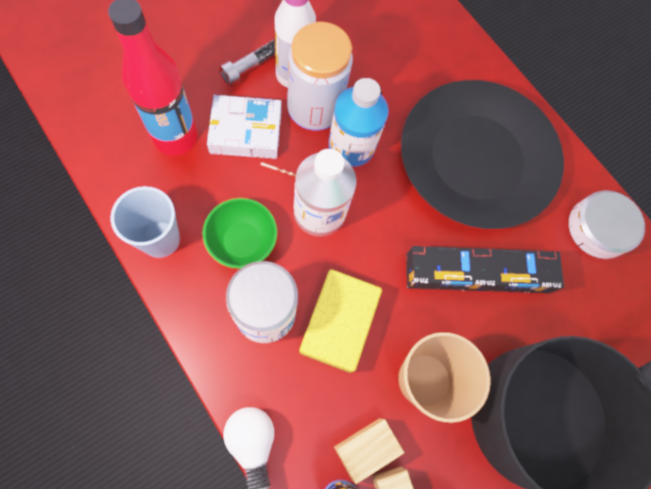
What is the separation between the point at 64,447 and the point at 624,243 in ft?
3.95

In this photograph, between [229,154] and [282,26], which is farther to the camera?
[229,154]

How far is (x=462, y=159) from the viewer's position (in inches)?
27.74

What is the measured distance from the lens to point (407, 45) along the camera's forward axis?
0.76 m

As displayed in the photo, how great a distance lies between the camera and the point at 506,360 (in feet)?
1.87

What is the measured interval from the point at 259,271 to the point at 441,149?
1.090 ft

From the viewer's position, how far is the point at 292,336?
24.32 inches

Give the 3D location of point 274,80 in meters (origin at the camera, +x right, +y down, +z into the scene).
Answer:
(-0.073, -0.233, 0.722)

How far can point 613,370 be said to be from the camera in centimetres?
57.6

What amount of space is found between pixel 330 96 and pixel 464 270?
26.8 cm

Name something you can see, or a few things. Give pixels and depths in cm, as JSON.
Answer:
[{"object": "bulb", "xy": [250, 445], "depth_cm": 52.8}, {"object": "bottle", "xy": [323, 192], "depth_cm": 55.2}, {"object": "cup", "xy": [146, 221], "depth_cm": 62.7}]

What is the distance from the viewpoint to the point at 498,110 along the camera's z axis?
0.73 meters

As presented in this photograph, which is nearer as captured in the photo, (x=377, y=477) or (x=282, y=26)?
(x=377, y=477)

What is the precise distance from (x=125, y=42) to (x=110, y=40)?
0.28 meters

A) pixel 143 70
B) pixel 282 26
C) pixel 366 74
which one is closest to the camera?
pixel 143 70

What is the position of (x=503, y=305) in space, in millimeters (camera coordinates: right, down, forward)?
(225, 77, 652)

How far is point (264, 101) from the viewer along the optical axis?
680 millimetres

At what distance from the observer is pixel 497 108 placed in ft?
2.38
